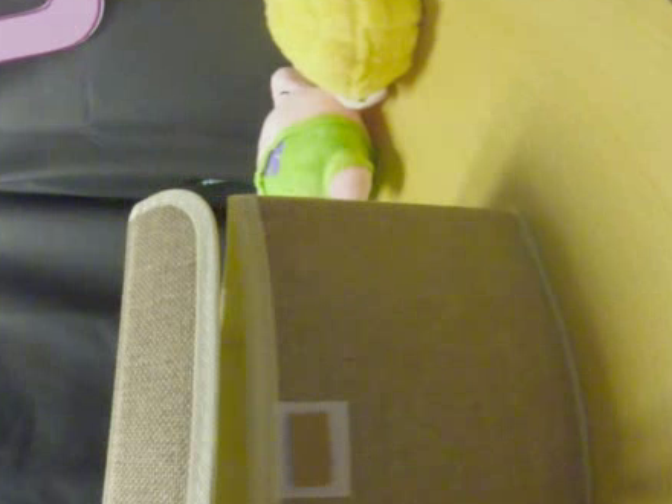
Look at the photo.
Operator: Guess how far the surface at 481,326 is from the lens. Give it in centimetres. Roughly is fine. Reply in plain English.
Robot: The depth of the surface at 481,326 is 20 centimetres.
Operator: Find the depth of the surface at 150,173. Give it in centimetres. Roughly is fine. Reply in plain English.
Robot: The surface at 150,173 is at a depth of 83 centimetres.
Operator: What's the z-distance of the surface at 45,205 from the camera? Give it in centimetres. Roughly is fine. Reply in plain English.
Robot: The surface at 45,205 sits 84 centimetres from the camera.
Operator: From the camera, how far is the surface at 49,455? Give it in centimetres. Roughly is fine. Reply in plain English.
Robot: The depth of the surface at 49,455 is 66 centimetres.
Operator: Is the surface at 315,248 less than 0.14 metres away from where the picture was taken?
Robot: Nope.
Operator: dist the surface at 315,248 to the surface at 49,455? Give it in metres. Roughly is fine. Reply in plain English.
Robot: From the surface at 315,248 to the surface at 49,455 it is 0.75 metres.
